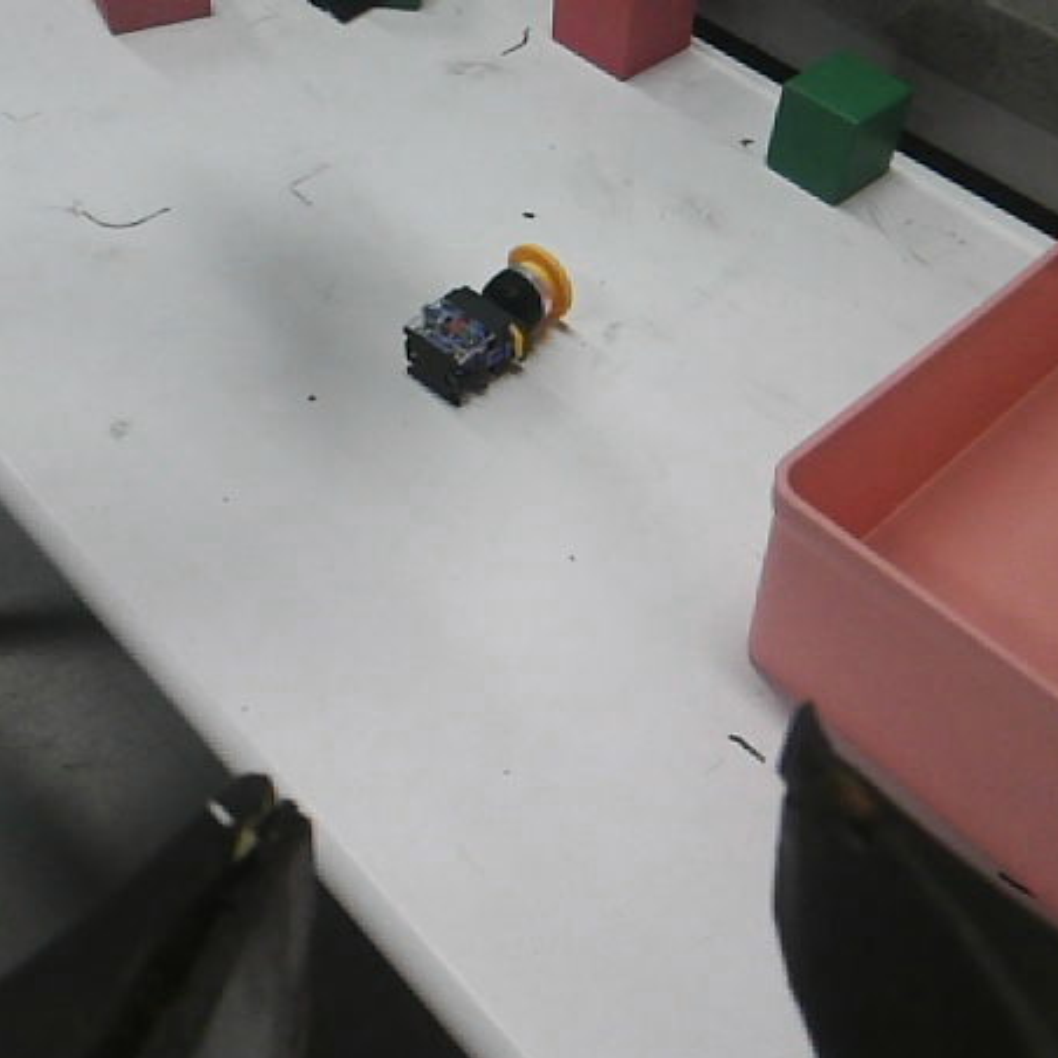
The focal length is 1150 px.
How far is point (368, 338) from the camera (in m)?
0.532
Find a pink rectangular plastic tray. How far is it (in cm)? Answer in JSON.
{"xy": [1014, 602], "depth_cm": 45.1}
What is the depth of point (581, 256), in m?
0.574
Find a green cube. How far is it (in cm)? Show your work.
Location: (841, 111)
Edge pixels: (782, 94), (890, 156)
Apparent size = sqrt((890 - 782)^2 + (156 - 94)^2) = 125 px
Physical size: about 6.6 cm
Distance from the camera = focal length * physical size / apparent size = 1150 * 6.6 / 125 = 60.7 cm
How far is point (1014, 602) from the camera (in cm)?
45.1
